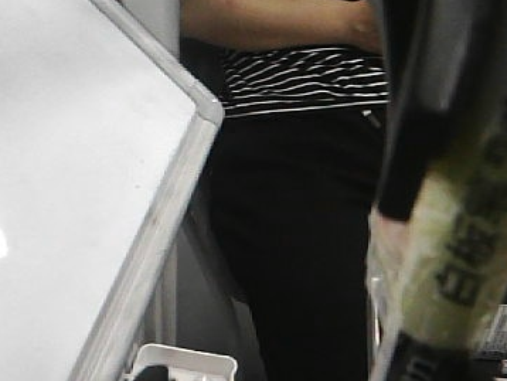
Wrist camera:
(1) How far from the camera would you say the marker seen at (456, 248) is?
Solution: The depth is 0.087 m.
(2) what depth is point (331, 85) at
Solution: About 0.978 m.
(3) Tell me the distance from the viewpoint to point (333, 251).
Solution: Around 0.847 m.
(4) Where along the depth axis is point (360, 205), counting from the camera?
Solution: Roughly 0.896 m from the viewpoint.
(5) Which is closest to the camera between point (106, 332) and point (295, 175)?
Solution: That would be point (106, 332).
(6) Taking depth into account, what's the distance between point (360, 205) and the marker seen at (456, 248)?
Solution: About 0.816 m.
